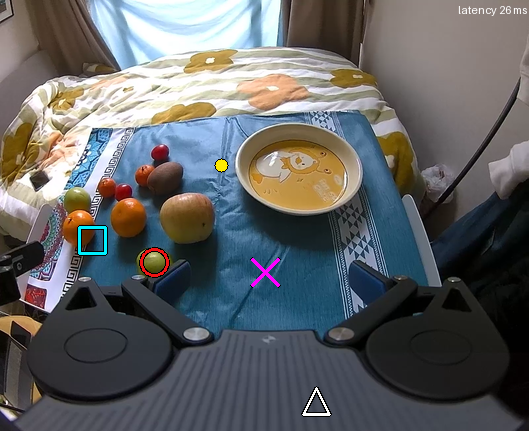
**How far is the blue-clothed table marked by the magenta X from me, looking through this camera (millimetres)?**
303 millimeters

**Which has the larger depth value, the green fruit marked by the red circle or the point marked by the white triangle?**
the green fruit marked by the red circle

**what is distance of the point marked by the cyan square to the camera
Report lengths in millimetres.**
326 millimeters

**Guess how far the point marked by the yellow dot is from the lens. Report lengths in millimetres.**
416 millimeters

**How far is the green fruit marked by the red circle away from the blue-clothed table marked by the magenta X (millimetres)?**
138 millimeters

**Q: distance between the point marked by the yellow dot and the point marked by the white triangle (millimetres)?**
405 millimeters

